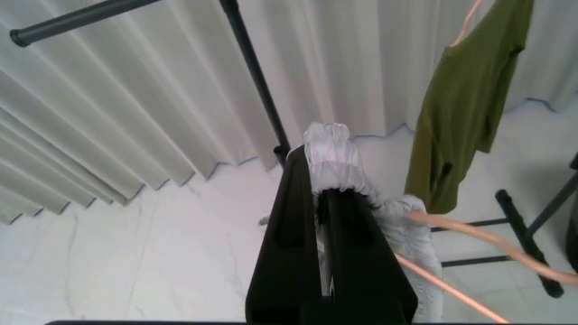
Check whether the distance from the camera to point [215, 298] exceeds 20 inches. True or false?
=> true
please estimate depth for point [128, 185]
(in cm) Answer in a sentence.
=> Point [128, 185] lies at roughly 166.3 centimetres from the camera.
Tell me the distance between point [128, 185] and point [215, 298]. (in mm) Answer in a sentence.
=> Point [215, 298] lies at a distance from point [128, 185] of about 864 millimetres.
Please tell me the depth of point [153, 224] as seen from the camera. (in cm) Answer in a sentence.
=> From where the picture was taken, point [153, 224] is about 156.7 centimetres away.
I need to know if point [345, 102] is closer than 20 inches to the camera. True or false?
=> false
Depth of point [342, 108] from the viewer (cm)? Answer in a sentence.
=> The range from the camera to point [342, 108] is 134.0 centimetres.
